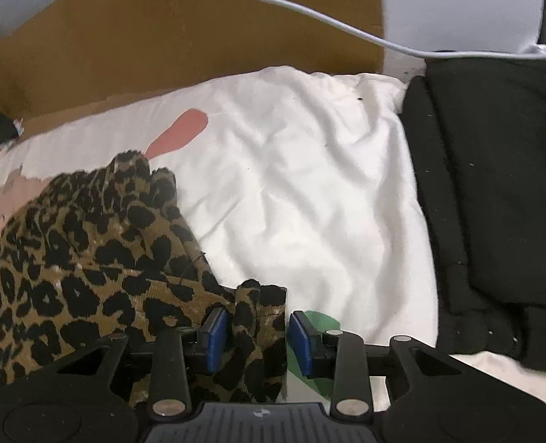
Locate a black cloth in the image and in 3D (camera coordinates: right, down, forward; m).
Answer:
(519, 194), at (0.138, -0.018, 0.134)

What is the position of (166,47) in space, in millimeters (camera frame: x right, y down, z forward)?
(-137, -232, 348)

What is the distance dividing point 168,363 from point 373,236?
13.5 cm

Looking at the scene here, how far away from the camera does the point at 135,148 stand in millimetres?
291

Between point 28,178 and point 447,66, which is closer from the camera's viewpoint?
point 447,66

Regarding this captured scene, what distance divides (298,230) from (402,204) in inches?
2.52

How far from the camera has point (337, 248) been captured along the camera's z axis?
0.175 metres

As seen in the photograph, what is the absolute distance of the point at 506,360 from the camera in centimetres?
11.3

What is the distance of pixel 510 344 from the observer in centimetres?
11.3

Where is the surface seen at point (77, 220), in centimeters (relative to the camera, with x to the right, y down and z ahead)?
(-13.1, -0.3, 18.1)

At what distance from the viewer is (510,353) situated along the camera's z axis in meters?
0.112

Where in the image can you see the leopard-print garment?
(69, 278)

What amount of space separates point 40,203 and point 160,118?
0.164 metres

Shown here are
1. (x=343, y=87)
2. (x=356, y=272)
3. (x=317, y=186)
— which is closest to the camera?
(x=356, y=272)

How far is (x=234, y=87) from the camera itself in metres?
0.305

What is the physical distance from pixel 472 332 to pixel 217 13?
1.224 ft

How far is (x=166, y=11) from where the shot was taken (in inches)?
11.97

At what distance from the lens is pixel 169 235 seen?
168 millimetres

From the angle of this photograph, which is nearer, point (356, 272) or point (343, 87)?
point (356, 272)
